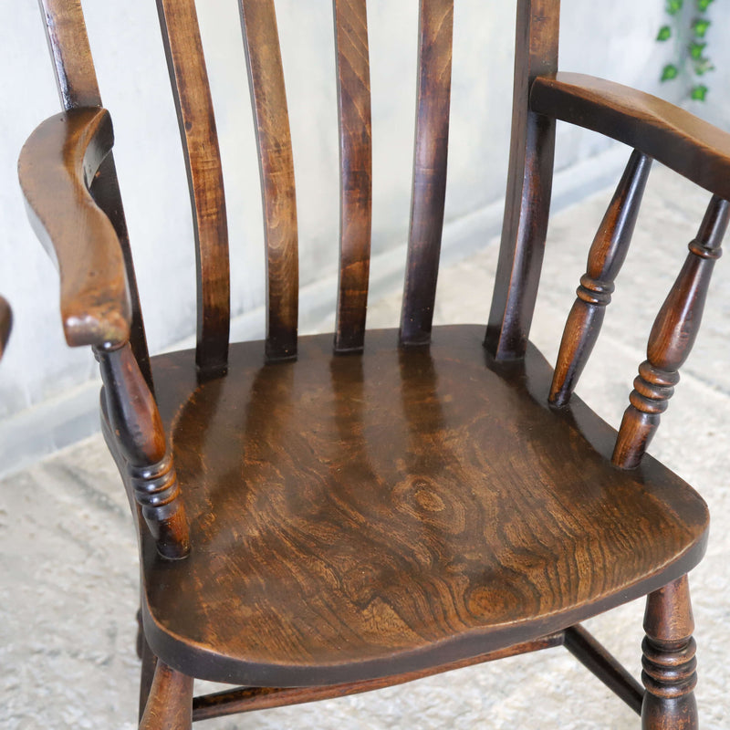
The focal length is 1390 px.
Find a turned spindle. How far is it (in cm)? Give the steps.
Location: (599, 277)
Opposite edges: (557, 405), (642, 153)
Span in the image = √((642 - 557)² + (405 - 153)²) = 266 px
True span ≈ 23.5 cm
Distance from the camera = focal length · true span / span in the image = 1390 · 23.5 / 266 = 122.8 cm
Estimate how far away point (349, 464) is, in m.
1.20
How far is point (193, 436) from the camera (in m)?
1.22
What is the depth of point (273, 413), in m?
1.25
